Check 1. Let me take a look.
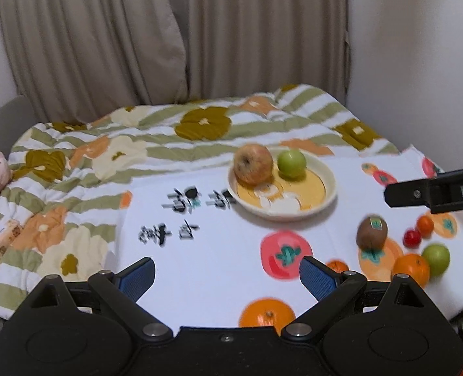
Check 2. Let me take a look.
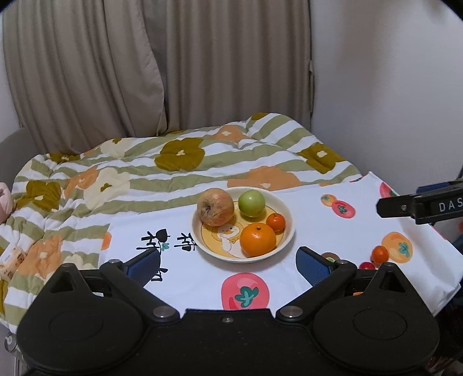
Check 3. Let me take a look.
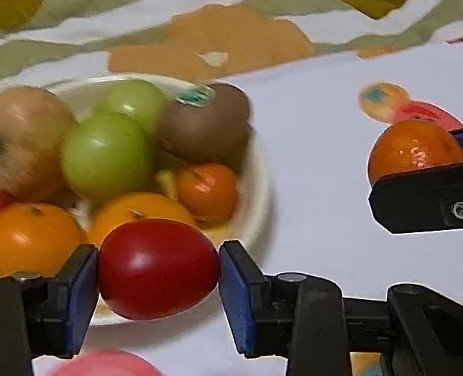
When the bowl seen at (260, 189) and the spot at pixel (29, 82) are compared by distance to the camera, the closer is the bowl seen at (260, 189).
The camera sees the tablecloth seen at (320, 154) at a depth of 15.0 in.
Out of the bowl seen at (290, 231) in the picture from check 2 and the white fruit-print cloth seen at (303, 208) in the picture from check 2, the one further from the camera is the white fruit-print cloth.
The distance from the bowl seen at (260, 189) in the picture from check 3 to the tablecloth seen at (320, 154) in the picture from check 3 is 3.3 in.
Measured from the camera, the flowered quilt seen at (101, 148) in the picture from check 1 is 39.2 in away.
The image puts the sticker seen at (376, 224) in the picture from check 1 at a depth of 12.3 in.
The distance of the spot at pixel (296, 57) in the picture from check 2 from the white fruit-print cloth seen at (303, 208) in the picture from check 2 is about 50.8 in.
